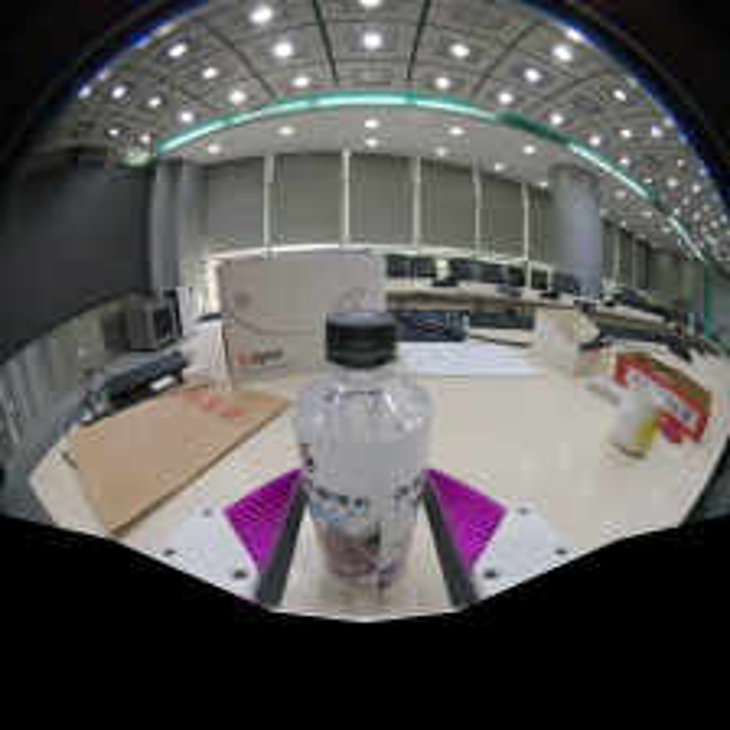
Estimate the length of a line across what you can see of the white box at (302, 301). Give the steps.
True size ≈ 22.2 cm
Endpoints: (299, 250), (308, 371)
Apparent size = √((308 - 299)² + (371 - 250)²) = 121 px
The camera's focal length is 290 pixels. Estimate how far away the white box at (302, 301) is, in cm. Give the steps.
Depth = focal length · true size / apparent size = 290 · 22.2 / 121 = 53.2 cm
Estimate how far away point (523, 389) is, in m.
0.468
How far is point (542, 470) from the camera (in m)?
0.269
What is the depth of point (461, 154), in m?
3.864
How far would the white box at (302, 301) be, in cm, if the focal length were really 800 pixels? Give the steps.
Depth = focal length · true size / apparent size = 800 · 22.2 / 121 = 146.8 cm
